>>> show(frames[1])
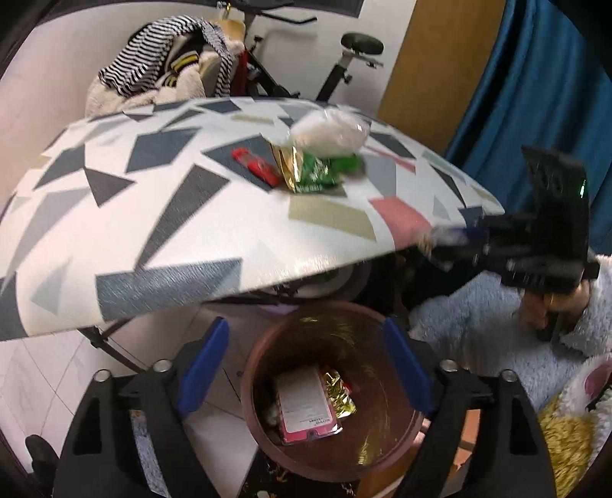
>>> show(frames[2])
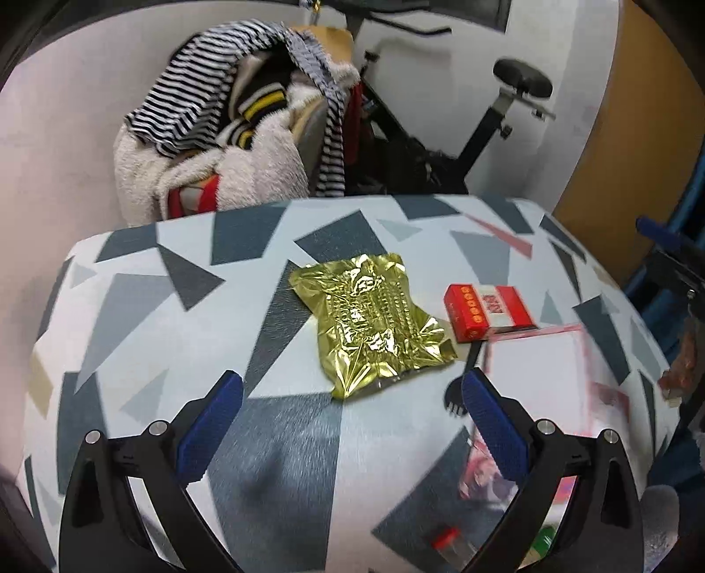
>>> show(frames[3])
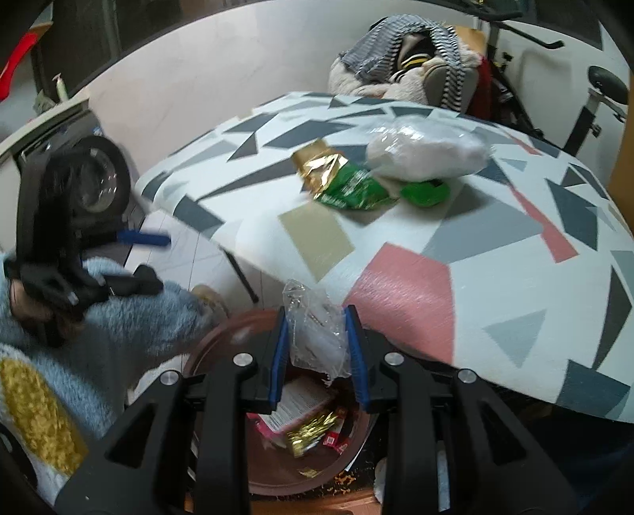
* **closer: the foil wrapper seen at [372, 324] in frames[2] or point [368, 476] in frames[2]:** point [368, 476] in frames[2]
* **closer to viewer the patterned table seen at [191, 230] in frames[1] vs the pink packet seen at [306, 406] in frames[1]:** patterned table
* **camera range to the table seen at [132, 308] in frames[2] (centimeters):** 22.1
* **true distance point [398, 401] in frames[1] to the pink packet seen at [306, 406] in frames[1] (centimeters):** 17.6
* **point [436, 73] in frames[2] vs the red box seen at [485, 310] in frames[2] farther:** point [436, 73] in frames[2]
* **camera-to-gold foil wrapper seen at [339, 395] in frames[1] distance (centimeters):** 42.7
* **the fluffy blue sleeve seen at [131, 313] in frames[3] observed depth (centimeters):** 30.1
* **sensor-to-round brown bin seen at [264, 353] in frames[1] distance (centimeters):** 28.8
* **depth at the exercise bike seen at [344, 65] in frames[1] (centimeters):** 82.8
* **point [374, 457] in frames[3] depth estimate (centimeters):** 39.2
